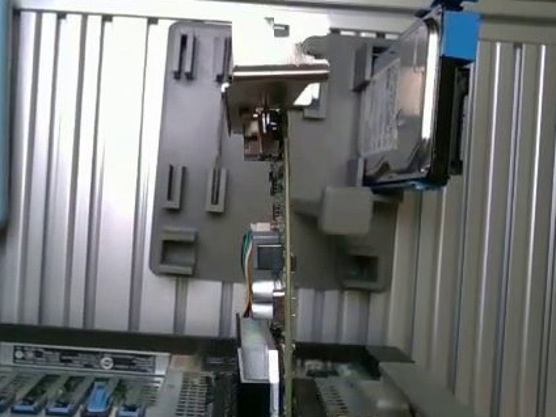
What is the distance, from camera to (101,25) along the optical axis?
1.420ft

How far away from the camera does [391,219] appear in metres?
0.459

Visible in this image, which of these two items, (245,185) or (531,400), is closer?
(245,185)

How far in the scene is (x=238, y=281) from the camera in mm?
443

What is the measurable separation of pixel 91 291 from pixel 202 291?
0.097 metres

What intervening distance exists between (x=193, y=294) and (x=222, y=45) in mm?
211

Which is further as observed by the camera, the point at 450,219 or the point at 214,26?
the point at 450,219

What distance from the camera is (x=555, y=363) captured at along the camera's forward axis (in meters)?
0.480

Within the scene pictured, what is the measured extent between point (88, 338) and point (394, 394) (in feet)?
0.799

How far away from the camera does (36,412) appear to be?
0.287m

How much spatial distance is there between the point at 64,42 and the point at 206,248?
0.218 metres

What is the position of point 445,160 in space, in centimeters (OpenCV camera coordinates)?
(9.4, -2.7, 30.4)

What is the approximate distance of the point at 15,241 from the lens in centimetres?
42.5

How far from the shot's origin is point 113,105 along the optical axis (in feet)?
1.423

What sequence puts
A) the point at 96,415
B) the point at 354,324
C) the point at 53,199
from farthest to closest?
1. the point at 354,324
2. the point at 53,199
3. the point at 96,415

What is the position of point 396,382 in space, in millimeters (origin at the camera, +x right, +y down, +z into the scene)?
(80, 119, 365)

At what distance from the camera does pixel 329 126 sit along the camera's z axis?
0.448 m

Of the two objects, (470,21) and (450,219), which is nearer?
(470,21)

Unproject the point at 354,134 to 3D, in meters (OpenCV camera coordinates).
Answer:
(0.065, -0.064, 0.451)

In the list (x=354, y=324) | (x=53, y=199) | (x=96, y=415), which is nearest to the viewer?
(x=96, y=415)

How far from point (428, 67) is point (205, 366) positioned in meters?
0.269

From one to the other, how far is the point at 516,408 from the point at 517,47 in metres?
0.317

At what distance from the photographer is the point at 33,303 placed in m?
0.427
